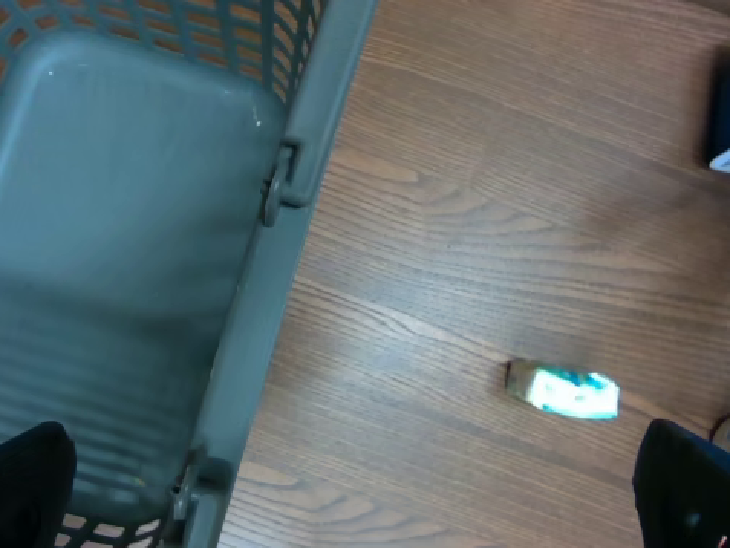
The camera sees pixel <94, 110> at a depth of 392 millimeters.
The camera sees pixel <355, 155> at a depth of 446 millimeters.
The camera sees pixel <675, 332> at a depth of 471 millimeters.
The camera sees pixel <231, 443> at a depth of 151 millimeters.
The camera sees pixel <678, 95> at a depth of 489 millimeters.
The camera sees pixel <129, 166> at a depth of 393 millimeters.
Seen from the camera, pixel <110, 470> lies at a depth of 376 millimeters.
